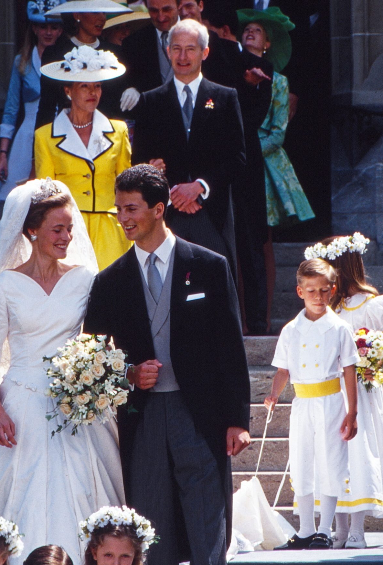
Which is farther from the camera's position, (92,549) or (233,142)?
(233,142)

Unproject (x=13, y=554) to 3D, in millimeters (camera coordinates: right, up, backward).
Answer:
(-655, -1001, -9546)

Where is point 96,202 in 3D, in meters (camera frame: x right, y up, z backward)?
(-0.50, 0.42, -13.66)

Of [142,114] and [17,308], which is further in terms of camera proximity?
[142,114]

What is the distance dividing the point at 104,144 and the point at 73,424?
3207 mm

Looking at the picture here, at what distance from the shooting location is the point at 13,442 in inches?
420

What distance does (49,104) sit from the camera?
15.8 metres

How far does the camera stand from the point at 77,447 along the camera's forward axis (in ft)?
35.4

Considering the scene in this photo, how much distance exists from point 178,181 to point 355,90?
6801 mm

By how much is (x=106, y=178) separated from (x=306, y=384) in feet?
5.04

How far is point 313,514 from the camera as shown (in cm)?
1324

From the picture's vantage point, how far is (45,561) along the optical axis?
8814 mm

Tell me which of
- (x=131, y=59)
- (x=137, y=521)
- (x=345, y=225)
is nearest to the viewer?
(x=137, y=521)

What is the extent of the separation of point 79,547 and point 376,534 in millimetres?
3868

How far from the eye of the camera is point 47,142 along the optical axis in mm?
13728

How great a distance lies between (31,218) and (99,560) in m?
2.19

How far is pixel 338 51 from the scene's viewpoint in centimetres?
2160

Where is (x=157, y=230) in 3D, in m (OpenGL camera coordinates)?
(-0.14, 0.21, -10.62)

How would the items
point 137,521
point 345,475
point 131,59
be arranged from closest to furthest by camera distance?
point 137,521 < point 345,475 < point 131,59

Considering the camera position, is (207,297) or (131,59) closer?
(207,297)

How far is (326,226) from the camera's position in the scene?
73.5 ft

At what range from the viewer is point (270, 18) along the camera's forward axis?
19.2 m

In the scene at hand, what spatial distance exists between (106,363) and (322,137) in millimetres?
11441
